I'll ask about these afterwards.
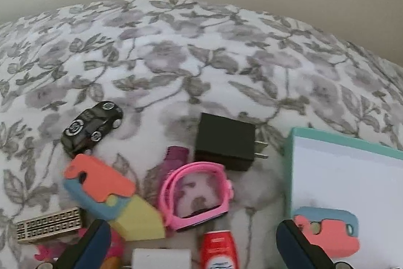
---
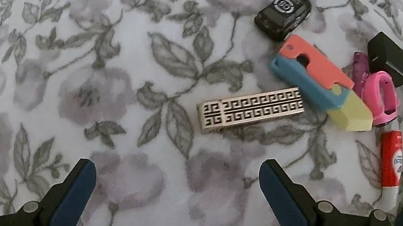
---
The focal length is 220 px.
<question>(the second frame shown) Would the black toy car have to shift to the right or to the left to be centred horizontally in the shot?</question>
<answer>left</answer>
